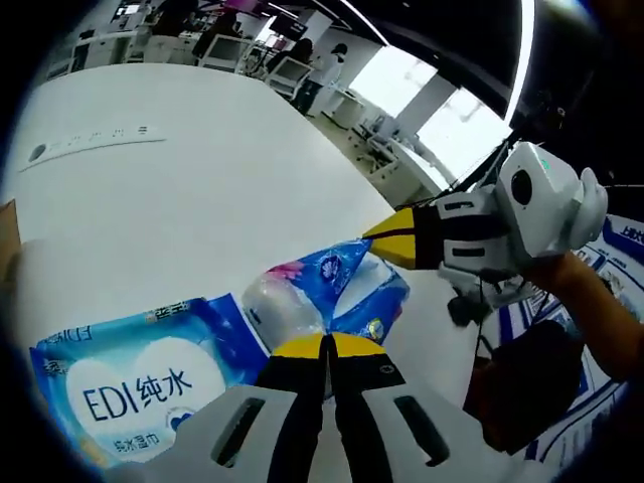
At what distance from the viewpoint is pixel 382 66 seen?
377.1cm

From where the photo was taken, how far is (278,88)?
2.16 meters

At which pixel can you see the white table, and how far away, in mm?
(171, 191), 175 mm

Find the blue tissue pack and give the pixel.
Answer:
(320, 296)

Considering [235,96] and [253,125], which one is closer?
[253,125]

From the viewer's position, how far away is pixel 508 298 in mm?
1043

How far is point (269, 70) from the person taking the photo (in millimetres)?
1945

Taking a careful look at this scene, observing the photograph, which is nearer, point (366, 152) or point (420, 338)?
point (420, 338)

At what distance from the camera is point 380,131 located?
329.0cm

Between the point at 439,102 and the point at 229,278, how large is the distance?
5.05m

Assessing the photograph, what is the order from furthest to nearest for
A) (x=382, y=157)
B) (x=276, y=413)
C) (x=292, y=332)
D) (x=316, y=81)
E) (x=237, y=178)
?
1. (x=382, y=157)
2. (x=316, y=81)
3. (x=237, y=178)
4. (x=292, y=332)
5. (x=276, y=413)

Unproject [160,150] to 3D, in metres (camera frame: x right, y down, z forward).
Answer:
(-0.218, -0.115, 0.191)

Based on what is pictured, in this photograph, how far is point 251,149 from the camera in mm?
307

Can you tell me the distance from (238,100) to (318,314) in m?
0.54

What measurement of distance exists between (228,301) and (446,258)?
149 millimetres

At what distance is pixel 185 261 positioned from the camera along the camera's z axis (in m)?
0.15

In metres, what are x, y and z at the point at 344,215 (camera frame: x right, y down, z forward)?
(0.024, -0.038, 0.335)

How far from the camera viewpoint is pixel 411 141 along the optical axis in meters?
3.66

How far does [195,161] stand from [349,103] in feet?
15.01
